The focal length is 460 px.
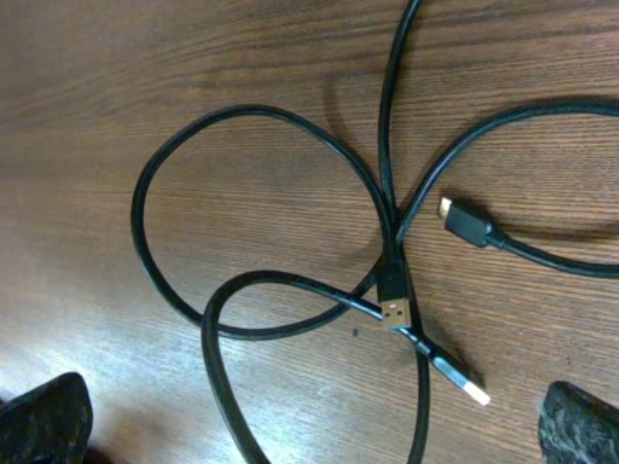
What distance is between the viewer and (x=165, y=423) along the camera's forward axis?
1.207ft

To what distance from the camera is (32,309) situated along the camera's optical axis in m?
0.48

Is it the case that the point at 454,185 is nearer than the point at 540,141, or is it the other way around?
the point at 540,141

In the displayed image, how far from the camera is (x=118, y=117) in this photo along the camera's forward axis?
36.6 cm

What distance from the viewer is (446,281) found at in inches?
8.78

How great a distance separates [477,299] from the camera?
0.705 ft

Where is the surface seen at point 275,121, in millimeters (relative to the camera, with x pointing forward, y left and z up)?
(275, 20, 65)

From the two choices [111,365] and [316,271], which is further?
[111,365]

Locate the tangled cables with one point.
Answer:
(387, 285)

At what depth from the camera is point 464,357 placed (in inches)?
8.70

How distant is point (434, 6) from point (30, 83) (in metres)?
0.40

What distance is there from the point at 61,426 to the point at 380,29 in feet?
0.71

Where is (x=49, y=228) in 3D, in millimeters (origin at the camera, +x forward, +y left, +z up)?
(448, 250, 3)

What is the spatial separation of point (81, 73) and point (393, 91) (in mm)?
291

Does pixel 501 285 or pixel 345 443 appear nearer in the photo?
pixel 501 285

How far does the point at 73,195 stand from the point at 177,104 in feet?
0.53

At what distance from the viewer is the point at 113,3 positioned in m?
0.36

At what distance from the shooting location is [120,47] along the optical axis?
14.08 inches
